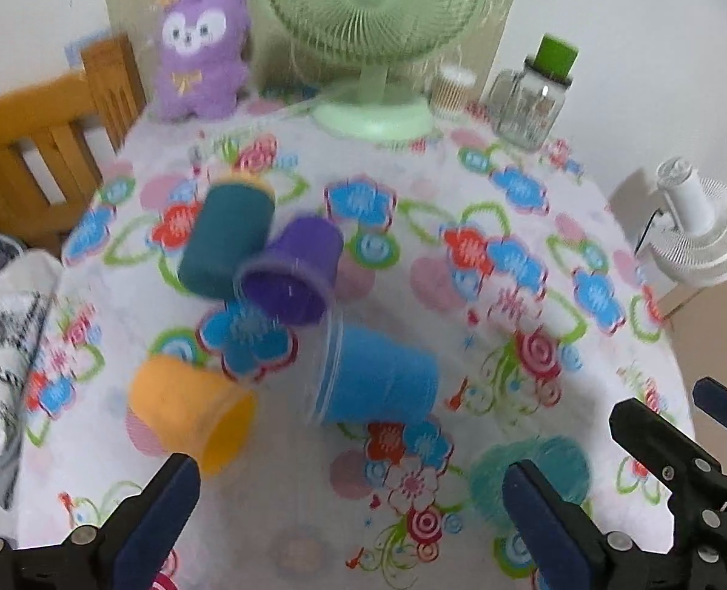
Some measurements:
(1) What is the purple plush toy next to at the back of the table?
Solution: The purple plush toy is next to a green fan.
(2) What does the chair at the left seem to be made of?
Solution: Wood
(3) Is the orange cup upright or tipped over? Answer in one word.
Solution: Tipped
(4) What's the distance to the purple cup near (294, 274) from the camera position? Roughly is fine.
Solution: The purple cup near (294, 274) sits about 252 mm away.
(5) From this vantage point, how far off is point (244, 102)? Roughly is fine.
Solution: The depth is 495 mm.
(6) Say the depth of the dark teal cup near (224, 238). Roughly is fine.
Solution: 282 mm or so.
